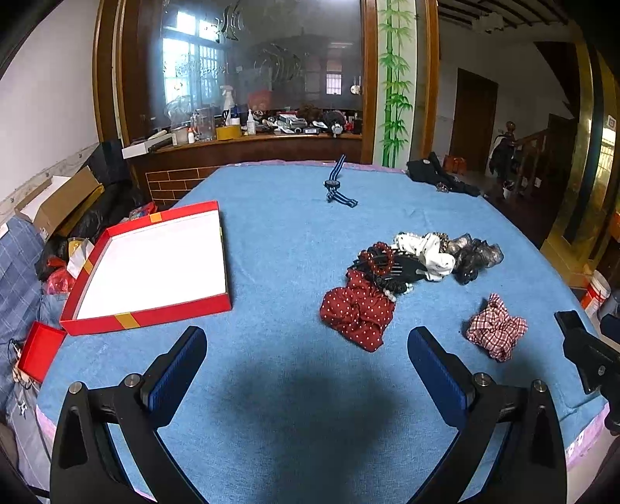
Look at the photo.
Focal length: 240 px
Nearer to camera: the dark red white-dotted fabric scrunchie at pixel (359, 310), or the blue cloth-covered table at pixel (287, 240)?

the dark red white-dotted fabric scrunchie

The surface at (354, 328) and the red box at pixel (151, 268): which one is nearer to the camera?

the surface at (354, 328)

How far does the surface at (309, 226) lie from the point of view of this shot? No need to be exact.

419 mm

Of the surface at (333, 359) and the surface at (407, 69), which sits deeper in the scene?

the surface at (407, 69)

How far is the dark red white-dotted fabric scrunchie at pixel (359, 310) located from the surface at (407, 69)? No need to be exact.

1073 mm

